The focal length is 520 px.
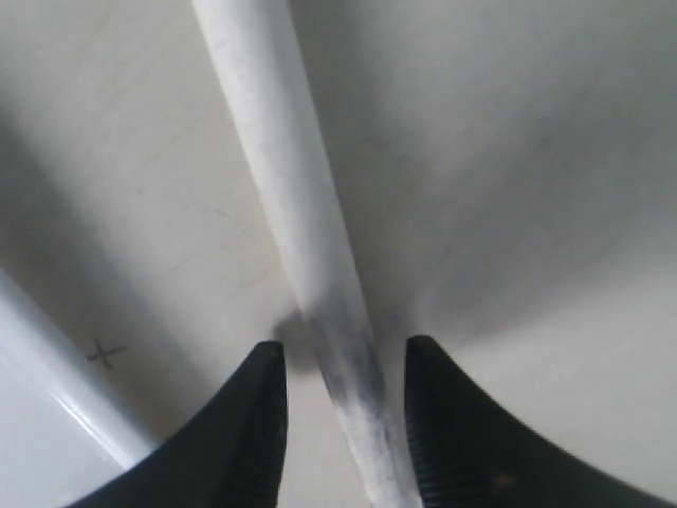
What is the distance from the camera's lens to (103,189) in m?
0.096

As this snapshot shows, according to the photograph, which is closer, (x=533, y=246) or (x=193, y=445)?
(x=193, y=445)

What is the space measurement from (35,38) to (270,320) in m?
0.069

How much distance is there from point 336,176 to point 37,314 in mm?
64

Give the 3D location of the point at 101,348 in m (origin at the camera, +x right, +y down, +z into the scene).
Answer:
(-0.051, 0.025, 0.113)

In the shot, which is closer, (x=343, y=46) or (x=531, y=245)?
(x=343, y=46)

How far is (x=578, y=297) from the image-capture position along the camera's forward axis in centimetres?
12.7

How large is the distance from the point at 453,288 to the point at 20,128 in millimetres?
91

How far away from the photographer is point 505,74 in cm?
9.7

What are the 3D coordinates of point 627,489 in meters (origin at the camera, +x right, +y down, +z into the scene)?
(0.035, 0.031, 0.063)

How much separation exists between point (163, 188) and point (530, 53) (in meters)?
0.072

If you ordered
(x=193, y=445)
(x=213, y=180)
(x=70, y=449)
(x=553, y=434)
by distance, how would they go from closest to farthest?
(x=193, y=445) < (x=213, y=180) < (x=70, y=449) < (x=553, y=434)

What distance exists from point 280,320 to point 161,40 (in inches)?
2.44

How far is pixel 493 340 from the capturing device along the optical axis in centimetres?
13.0

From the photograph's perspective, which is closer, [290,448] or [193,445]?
[193,445]

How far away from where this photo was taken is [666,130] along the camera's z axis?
0.107 meters

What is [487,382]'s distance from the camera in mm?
137

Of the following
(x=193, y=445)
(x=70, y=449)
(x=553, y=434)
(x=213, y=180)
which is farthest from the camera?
(x=553, y=434)

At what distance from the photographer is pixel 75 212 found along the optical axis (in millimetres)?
97

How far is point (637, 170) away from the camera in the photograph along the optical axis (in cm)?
11.1

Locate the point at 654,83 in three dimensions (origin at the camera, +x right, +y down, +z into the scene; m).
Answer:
(0.061, -0.029, 0.102)

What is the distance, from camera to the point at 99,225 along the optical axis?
0.099m

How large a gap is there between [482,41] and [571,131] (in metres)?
0.027
